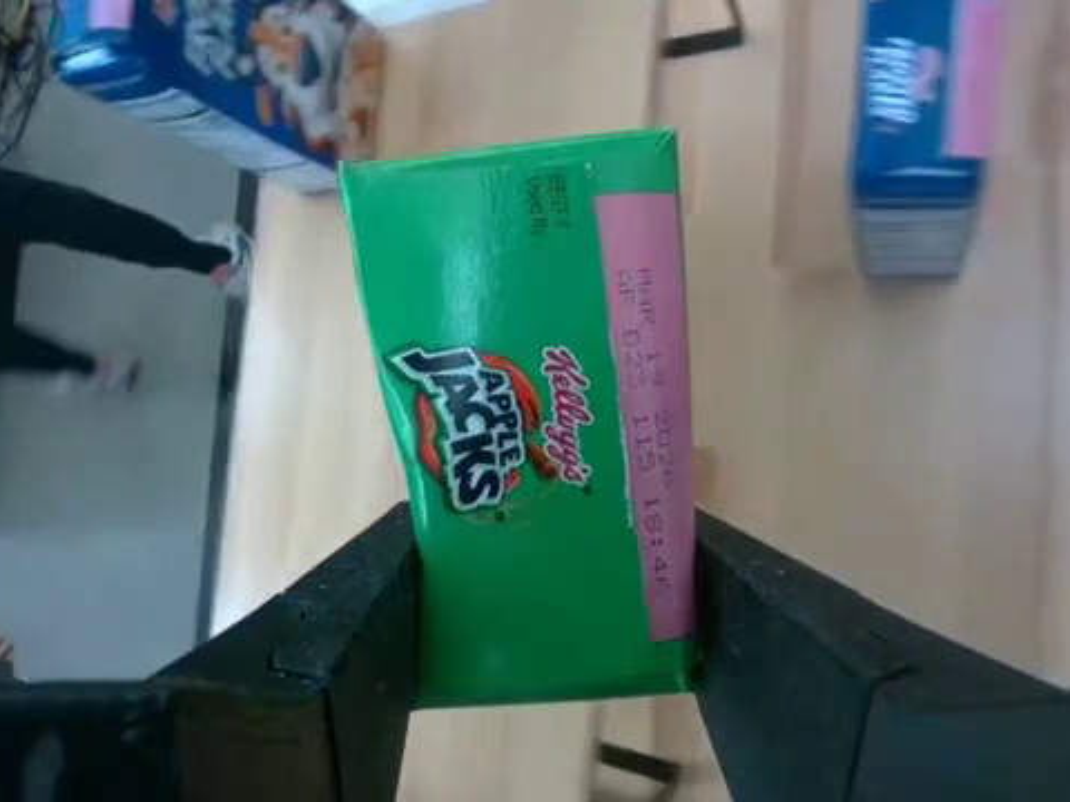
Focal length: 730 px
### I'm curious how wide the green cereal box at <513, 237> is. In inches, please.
1.4 in.

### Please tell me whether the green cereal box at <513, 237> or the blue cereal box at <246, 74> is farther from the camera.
The blue cereal box.

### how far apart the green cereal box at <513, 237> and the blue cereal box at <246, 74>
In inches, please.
8.9 in.

